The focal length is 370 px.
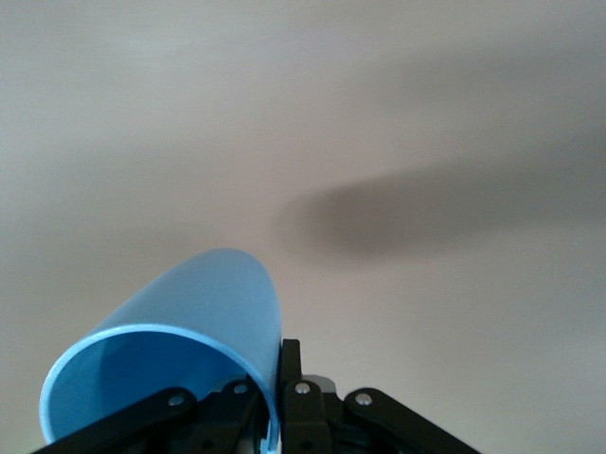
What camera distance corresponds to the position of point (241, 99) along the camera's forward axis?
0.884ft

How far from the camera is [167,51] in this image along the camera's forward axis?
0.851 ft

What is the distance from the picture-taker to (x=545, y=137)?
0.258 meters

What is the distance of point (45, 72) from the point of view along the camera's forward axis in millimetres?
275

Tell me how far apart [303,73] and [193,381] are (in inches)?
8.16

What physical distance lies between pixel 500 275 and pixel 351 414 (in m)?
0.259

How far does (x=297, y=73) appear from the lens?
0.257 m

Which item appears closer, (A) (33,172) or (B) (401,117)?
(B) (401,117)

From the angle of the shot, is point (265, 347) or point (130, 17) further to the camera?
point (130, 17)

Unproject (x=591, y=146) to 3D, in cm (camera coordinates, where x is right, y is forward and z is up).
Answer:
(20.3, 25.8, 5.9)

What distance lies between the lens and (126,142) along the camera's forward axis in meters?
0.294

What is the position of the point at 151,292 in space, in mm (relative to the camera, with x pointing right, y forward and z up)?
(-58, 138, -24)

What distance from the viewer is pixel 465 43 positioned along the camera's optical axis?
237 mm

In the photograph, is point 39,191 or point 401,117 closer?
point 401,117

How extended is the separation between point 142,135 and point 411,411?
27.6 cm

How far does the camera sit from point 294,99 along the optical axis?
0.871 ft

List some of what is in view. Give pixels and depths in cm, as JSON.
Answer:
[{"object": "cup", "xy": [188, 331], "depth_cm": 11.2}]

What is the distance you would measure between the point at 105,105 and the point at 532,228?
1.148ft
